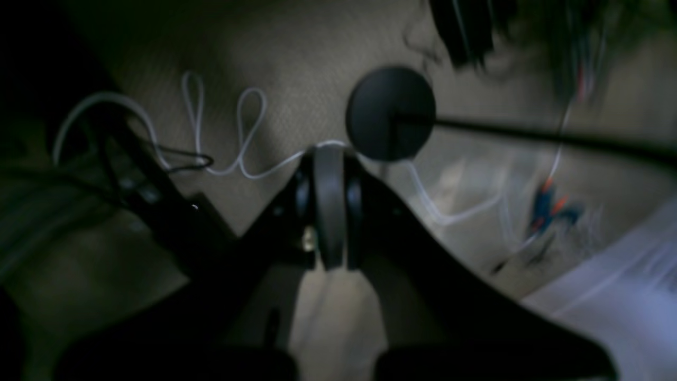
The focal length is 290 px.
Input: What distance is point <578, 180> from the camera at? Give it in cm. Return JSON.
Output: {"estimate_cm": 67.1}
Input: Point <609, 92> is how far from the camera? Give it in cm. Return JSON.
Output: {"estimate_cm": 52.9}
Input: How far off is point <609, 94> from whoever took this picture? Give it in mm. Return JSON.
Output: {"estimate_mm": 532}
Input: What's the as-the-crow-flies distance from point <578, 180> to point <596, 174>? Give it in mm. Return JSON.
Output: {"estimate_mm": 53}
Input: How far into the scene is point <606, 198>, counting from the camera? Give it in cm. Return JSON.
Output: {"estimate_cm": 71.4}
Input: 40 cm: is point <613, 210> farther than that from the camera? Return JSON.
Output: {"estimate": true}
